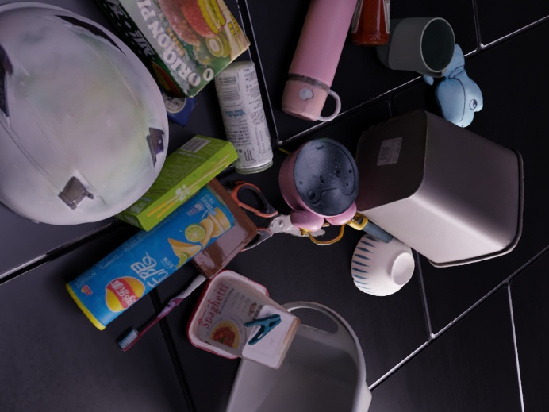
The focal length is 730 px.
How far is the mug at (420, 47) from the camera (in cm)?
116.2
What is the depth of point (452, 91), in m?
1.26
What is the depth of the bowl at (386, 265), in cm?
123.5
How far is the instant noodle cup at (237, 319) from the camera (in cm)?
101.4
